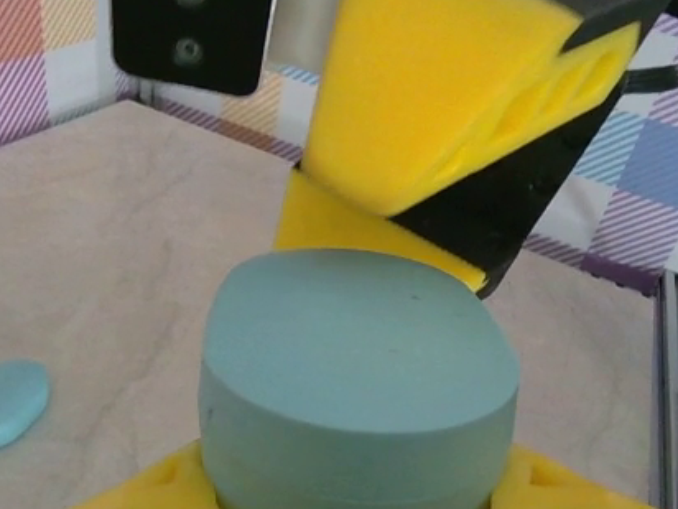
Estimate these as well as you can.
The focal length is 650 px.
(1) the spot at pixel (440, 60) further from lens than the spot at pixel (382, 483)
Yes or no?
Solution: yes
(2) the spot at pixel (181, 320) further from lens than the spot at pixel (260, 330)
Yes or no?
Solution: yes
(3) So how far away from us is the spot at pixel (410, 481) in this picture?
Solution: 63 mm
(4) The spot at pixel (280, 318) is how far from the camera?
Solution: 77 mm
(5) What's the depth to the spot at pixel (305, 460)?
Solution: 63 mm
